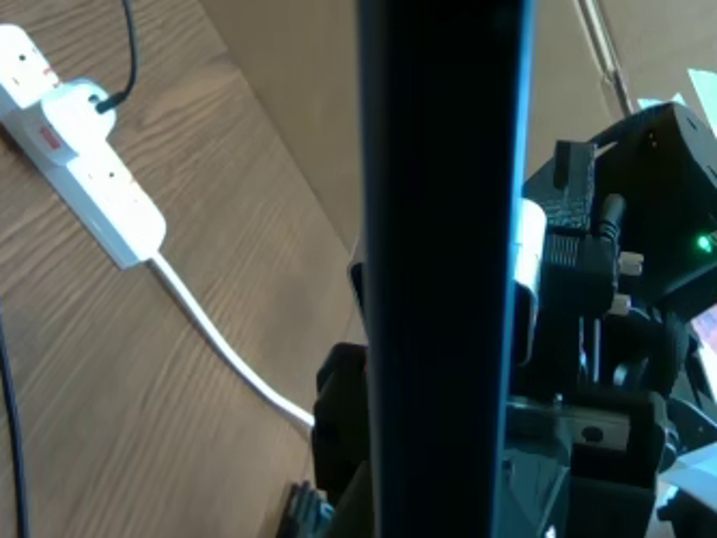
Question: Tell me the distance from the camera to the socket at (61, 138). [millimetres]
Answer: 530 millimeters.

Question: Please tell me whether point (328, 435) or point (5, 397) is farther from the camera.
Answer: Point (5, 397).

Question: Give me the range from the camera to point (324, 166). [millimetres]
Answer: 967 millimeters.

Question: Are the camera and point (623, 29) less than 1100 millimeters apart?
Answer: Yes.

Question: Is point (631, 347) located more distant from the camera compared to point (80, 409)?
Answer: No.

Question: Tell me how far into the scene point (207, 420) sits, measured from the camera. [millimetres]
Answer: 647 millimeters.

